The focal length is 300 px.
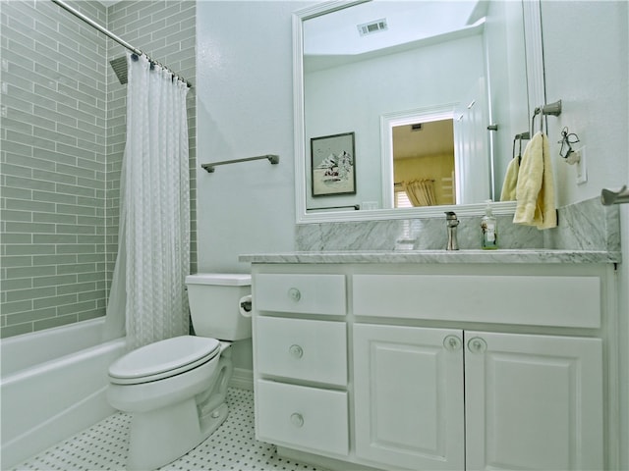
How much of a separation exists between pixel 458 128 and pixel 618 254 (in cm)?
86

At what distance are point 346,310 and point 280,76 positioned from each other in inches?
56.2

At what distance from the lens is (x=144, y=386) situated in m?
1.10

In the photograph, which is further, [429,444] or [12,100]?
[12,100]

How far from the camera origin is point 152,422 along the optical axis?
119 cm

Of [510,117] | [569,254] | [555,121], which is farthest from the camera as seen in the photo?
[510,117]

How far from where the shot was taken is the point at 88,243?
6.98 feet

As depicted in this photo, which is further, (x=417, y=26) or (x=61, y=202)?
(x=61, y=202)

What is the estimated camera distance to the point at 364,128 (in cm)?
154

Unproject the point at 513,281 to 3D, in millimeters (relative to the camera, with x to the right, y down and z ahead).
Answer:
(566, 130, 843)

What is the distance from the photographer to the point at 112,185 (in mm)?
2262

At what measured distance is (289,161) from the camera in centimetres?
171

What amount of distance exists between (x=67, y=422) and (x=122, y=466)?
416 mm

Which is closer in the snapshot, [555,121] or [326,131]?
[555,121]

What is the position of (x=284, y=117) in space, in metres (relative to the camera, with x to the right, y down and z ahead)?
(-0.17, -0.69, 1.73)

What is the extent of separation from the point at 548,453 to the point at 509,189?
964mm

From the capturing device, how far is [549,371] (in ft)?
2.65

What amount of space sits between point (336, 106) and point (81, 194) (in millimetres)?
1891

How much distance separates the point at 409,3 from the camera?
4.85ft

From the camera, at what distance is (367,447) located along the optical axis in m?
0.99

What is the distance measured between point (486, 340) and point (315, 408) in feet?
2.02

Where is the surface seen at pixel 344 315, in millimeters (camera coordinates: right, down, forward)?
(104, 277, 1024)

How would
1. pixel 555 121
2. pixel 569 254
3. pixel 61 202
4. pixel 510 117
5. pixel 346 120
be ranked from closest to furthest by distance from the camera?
1. pixel 569 254
2. pixel 555 121
3. pixel 510 117
4. pixel 346 120
5. pixel 61 202
